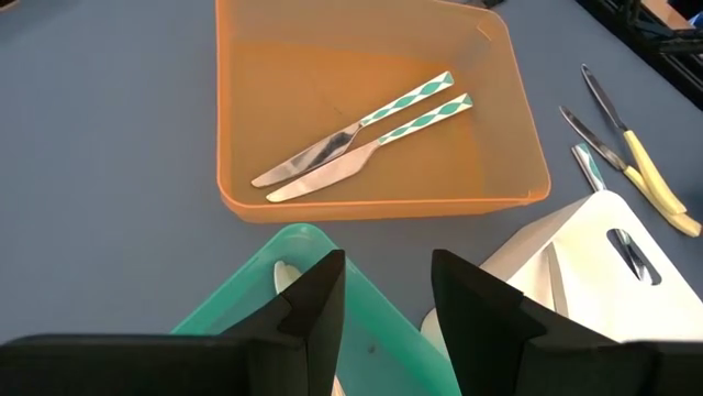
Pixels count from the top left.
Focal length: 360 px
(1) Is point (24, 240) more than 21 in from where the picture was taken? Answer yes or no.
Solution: no
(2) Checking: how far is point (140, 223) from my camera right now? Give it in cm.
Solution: 24.8 cm
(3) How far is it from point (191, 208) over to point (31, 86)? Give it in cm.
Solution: 14.3 cm
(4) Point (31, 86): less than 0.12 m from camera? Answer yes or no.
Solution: no
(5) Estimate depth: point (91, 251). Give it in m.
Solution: 0.235 m
